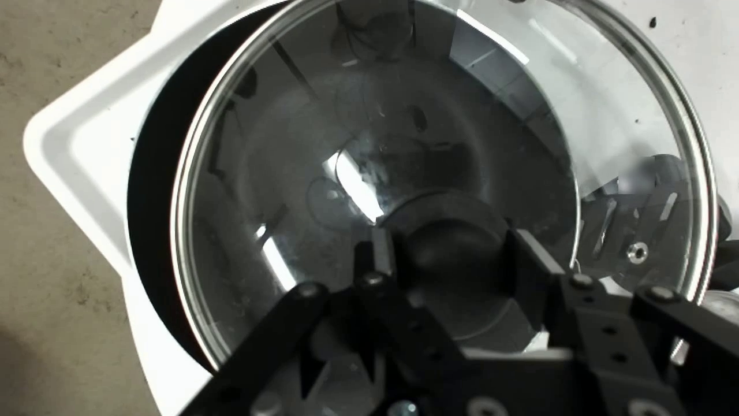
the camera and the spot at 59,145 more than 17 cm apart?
Yes.

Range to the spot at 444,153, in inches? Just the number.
8

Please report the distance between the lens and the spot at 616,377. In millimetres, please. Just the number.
81

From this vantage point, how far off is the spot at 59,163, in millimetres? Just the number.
347

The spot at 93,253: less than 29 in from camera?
No.

